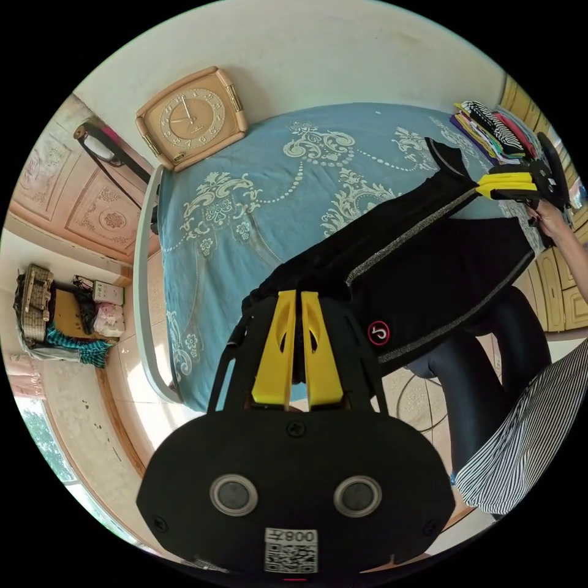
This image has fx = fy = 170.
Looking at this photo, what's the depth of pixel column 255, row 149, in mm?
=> 525 mm.
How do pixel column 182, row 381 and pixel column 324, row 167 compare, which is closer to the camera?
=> Pixel column 182, row 381.
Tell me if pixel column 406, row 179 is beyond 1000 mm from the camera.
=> No.
